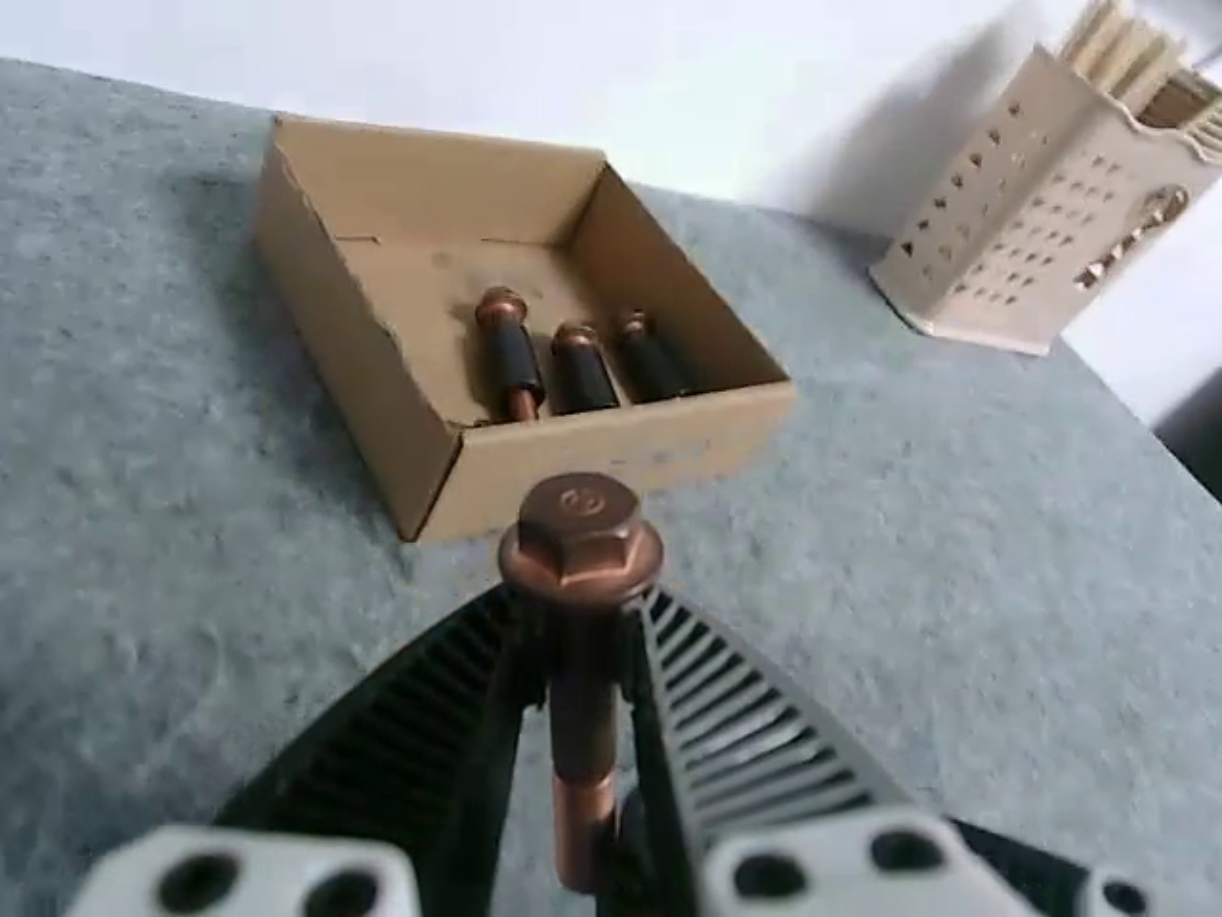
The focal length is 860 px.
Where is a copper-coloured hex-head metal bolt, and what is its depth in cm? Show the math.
Location: (503, 310)
Endpoints: (489, 358), (534, 348)
Apparent size = √((534 - 489)² + (358 - 348)²) = 46 px
True size ≈ 1.8 cm
Depth = focal length × true size / apparent size = 860 × 1.8 / 46 = 33.7 cm
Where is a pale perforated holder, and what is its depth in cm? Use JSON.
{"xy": [1062, 190], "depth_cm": 51.0}
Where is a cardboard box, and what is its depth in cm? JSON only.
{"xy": [388, 228], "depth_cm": 36.2}
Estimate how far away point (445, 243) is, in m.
0.387
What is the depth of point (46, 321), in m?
0.264
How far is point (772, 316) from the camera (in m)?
0.485
